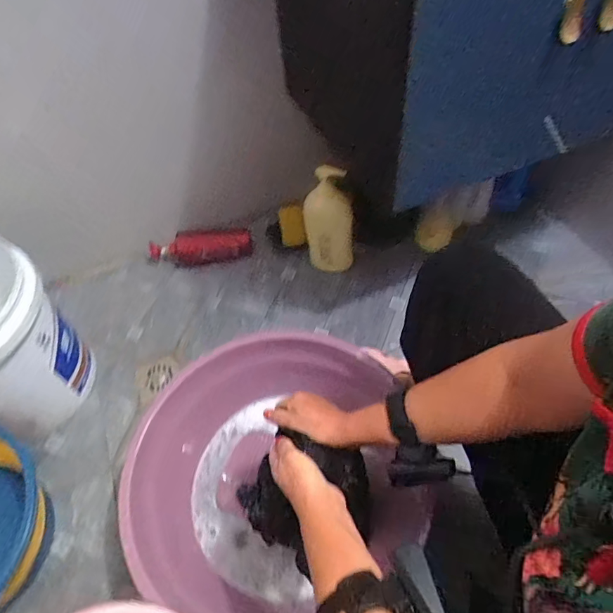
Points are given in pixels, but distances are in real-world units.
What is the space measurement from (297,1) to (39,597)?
124.1cm

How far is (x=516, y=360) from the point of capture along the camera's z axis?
42.0 cm

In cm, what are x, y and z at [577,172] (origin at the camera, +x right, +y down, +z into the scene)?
(59.2, -29.3, 97.1)

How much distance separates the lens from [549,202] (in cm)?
104.4

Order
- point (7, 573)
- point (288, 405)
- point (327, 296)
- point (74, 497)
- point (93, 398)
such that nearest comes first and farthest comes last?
1. point (288, 405)
2. point (7, 573)
3. point (74, 497)
4. point (93, 398)
5. point (327, 296)

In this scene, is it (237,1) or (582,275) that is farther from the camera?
(582,275)

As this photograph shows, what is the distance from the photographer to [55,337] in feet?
2.828

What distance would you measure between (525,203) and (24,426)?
1204 mm

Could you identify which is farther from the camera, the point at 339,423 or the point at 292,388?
the point at 292,388

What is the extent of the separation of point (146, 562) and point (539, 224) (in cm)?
108.1

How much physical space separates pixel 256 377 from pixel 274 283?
34.7 centimetres

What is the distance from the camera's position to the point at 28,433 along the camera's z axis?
2.998ft

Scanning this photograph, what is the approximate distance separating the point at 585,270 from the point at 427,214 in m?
0.444

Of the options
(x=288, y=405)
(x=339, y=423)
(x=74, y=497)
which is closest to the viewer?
(x=339, y=423)

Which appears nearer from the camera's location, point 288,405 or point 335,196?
point 288,405

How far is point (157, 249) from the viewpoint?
3.816 feet

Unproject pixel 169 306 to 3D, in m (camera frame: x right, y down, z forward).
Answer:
(-0.352, -0.001, 1.142)

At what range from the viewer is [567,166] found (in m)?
0.964

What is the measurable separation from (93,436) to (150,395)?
13.9 centimetres

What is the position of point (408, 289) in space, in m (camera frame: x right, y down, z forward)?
(0.248, -0.040, 1.083)

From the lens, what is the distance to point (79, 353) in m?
0.937

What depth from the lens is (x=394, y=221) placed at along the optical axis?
45.87 inches

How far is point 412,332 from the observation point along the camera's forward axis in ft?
2.605
